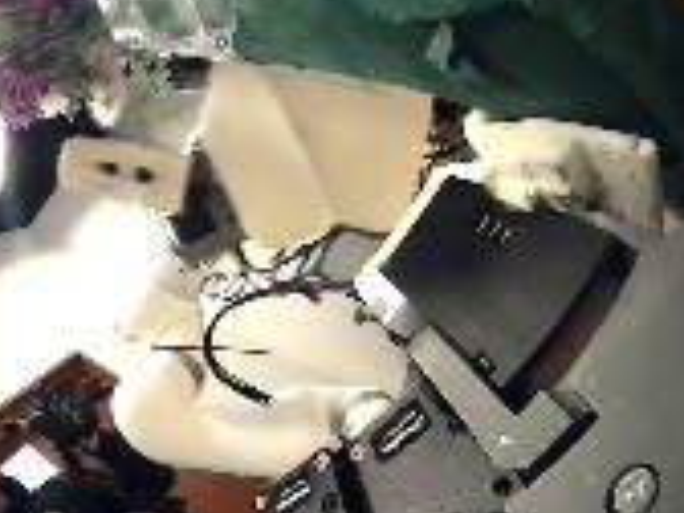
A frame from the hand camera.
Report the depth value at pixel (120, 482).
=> 16.2 inches
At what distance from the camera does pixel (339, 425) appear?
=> 15.2 inches
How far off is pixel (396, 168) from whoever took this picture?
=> 5.7 inches
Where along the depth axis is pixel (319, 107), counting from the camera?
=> 5.1 inches
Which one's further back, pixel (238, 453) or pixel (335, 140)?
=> pixel (238, 453)
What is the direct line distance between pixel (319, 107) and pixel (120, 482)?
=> 28.0 inches
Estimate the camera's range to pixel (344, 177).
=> 5.7 inches
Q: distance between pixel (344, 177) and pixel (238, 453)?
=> 13.7 inches
